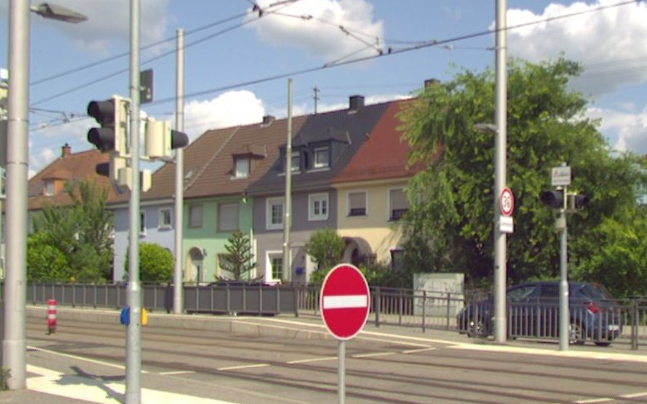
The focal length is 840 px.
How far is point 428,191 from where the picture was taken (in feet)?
127

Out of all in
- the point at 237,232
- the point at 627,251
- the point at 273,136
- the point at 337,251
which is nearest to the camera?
the point at 627,251

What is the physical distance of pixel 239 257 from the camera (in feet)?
138

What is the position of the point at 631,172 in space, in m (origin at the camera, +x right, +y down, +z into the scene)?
(10.81, -1.00, 29.11)

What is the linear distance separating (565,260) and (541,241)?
1403 mm

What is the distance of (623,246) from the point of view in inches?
1101

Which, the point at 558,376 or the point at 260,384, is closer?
the point at 260,384

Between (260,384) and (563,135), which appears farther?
(563,135)

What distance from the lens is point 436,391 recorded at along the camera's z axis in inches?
397

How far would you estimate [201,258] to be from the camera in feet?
161

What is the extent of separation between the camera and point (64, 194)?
61.2m

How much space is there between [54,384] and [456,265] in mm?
24053

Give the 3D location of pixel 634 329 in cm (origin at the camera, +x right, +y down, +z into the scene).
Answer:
(609, 243, 1602)

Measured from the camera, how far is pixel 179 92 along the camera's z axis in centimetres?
2588

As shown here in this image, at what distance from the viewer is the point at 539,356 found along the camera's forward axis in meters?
14.8

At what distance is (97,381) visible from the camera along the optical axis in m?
10.5

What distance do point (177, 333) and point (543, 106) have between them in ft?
57.3

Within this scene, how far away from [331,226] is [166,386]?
32854 millimetres

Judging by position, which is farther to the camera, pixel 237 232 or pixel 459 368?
pixel 237 232

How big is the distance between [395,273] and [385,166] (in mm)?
8322

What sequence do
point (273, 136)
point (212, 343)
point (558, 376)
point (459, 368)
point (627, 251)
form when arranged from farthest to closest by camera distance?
point (273, 136) → point (627, 251) → point (212, 343) → point (459, 368) → point (558, 376)

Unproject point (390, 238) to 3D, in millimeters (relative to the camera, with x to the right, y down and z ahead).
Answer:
(3235, 1752, 40172)

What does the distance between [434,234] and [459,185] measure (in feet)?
6.81
